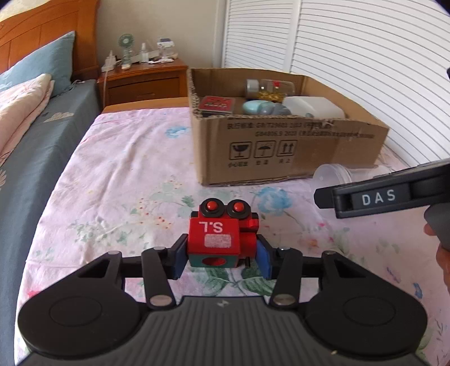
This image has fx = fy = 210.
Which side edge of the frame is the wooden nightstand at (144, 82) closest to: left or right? Left
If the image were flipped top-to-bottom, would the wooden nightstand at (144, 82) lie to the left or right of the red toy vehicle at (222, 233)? Left
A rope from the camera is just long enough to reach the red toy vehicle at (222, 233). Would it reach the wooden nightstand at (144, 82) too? No
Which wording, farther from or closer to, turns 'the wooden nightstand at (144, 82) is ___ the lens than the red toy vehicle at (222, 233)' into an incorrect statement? Closer to
